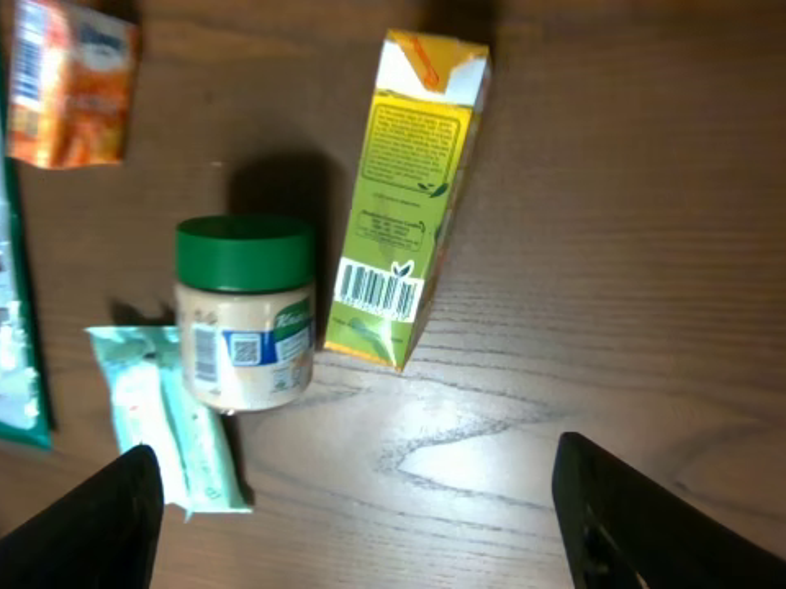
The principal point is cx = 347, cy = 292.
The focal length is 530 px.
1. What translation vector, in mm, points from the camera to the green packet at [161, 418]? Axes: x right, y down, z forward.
(-108, 73, 308)
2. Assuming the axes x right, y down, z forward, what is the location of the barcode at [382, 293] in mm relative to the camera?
(15, 1, 219)
